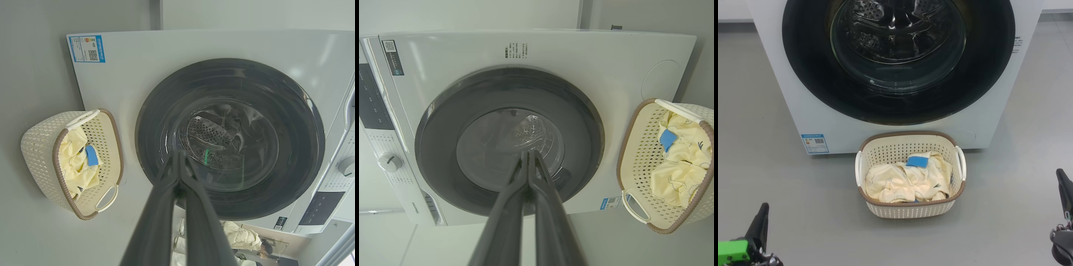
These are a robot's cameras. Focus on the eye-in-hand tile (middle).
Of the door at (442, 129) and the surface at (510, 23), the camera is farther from the surface at (510, 23).
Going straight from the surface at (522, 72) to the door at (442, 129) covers 21.7 centimetres.
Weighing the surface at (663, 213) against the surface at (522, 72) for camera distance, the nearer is the surface at (522, 72).
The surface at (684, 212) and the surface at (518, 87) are 40.9 centimetres apart.
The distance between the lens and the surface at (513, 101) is 39.2 centimetres.
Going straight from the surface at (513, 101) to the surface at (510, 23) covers 60.8 centimetres.
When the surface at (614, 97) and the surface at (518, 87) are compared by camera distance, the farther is the surface at (614, 97).
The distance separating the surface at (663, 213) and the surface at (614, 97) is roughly 30.9 centimetres.
